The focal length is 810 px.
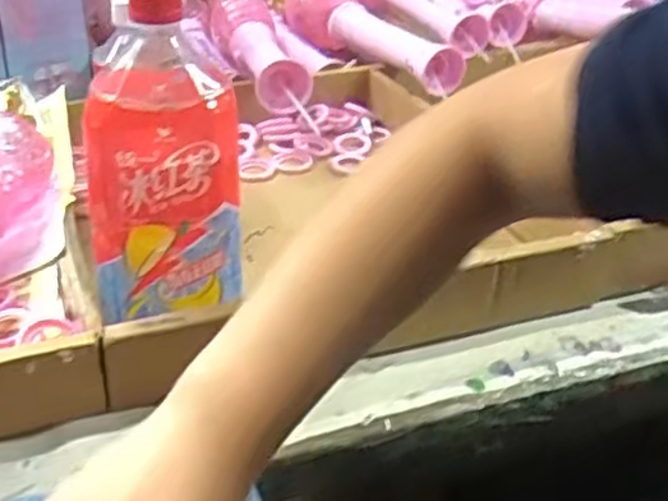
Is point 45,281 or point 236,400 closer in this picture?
point 236,400

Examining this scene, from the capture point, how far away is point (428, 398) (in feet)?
1.625

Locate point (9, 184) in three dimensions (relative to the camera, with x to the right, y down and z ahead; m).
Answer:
(-0.214, -0.043, 0.516)

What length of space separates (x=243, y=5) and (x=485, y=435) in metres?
0.593

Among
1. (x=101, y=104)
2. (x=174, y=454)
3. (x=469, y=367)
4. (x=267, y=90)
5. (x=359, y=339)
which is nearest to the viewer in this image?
(x=174, y=454)

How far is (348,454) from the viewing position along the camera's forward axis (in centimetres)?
46.9

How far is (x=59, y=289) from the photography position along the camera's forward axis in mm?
512

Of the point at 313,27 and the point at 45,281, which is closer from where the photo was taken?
the point at 45,281

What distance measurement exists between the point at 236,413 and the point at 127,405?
148 mm

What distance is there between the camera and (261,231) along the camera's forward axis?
0.648 metres

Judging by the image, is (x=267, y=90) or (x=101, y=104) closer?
(x=101, y=104)

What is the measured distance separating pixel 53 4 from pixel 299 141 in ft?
0.966

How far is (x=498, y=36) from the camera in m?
0.924

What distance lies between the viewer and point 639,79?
0.332 m

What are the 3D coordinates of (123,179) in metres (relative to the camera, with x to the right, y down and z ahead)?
(-0.118, -0.040, 0.444)

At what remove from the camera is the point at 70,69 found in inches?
33.19

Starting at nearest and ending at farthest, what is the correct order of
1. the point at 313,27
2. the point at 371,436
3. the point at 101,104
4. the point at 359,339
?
the point at 359,339
the point at 101,104
the point at 371,436
the point at 313,27

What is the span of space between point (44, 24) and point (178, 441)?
60.8cm

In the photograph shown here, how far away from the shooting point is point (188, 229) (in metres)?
0.466

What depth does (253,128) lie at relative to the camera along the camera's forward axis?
2.589 ft

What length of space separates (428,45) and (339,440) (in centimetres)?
46.6

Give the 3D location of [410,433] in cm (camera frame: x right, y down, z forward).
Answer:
(4.3, 10.5, 48.0)
